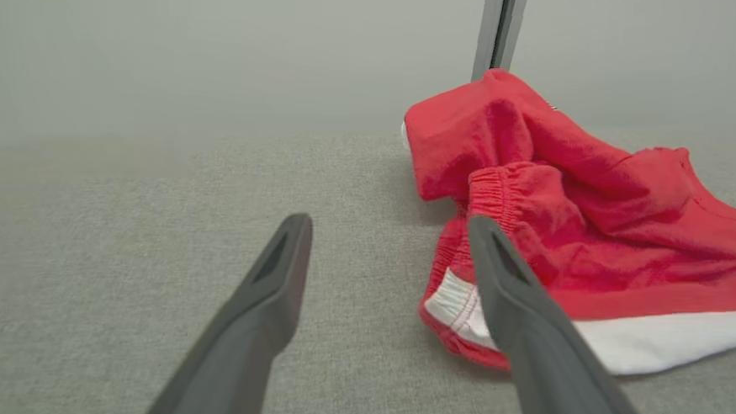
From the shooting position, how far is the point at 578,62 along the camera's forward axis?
674 millimetres

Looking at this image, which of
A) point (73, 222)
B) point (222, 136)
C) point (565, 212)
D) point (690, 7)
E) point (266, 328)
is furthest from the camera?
point (690, 7)

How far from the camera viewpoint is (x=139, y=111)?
0.689 m

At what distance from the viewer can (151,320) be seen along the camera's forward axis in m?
0.216

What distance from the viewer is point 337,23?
620 mm

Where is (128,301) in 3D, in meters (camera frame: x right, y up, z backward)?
(-0.126, -0.050, -0.226)

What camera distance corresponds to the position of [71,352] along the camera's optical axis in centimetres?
20.2

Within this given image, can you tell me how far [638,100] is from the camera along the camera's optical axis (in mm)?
720

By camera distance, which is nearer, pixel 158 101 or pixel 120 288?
pixel 120 288

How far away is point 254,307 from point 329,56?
0.628 m

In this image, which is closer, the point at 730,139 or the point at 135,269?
the point at 135,269

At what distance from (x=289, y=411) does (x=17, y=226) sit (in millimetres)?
233

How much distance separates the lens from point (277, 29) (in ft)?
2.034

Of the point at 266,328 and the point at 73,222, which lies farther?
the point at 73,222

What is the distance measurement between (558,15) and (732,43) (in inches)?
13.58

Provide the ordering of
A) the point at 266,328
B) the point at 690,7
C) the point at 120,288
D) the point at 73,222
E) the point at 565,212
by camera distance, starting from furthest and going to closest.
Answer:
the point at 690,7 → the point at 73,222 → the point at 120,288 → the point at 565,212 → the point at 266,328

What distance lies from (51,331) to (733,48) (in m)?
0.993

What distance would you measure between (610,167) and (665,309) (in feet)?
0.264

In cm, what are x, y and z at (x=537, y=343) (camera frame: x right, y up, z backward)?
(2.9, -2.3, -6.8)

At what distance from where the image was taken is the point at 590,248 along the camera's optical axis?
0.220 meters

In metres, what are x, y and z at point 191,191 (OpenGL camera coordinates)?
(-0.129, 0.012, -0.311)

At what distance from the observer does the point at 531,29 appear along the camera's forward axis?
2.091 ft

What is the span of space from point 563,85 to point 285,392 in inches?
27.81
